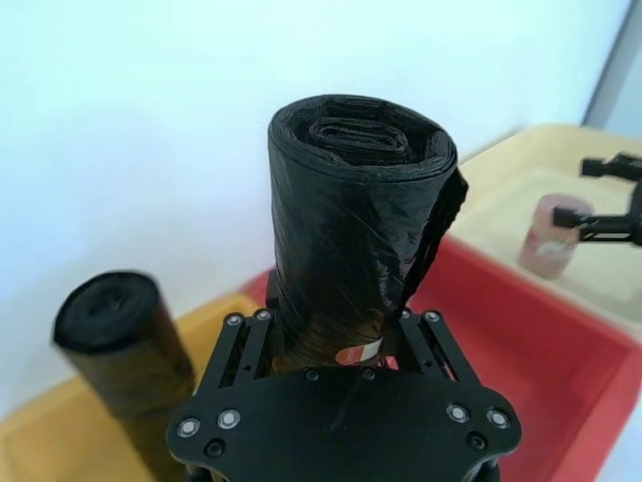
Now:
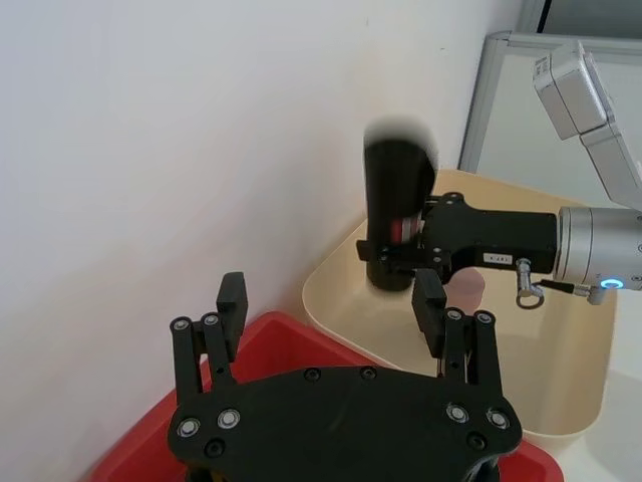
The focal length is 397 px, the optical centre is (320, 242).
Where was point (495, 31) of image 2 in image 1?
out of view
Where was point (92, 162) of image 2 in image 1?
[299, 38]
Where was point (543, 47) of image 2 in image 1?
out of view
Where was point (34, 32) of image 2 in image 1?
out of view
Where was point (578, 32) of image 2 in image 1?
out of view
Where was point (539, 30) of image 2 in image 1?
out of view
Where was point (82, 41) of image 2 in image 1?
out of view
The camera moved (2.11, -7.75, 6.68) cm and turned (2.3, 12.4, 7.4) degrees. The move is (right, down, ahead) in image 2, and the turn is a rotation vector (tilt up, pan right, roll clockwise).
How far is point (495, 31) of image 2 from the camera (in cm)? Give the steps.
Match in image 1: out of view, so can't triangulate
Depth ≈ 70.9 cm
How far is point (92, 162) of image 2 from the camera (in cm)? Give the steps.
Match in image 1: (299, 38)
Lens distortion: small
Corrected for the turn = (299, 38) rotated by (-2.3, -12.4, -7.4) degrees = (186, 60)
Shift in y = 60 - 162 = -102 px
Pixels from centre = 60 - 242 = -182 px
Depth = (focal length × move down - pixels from centre × move ahead) / shift = (397 × (-7.75) - (-182) × 6.68) / (-102) = (-3076.75 - (-1215.76)) / (-102) = -1860.99 / (-102) = 18.2 cm
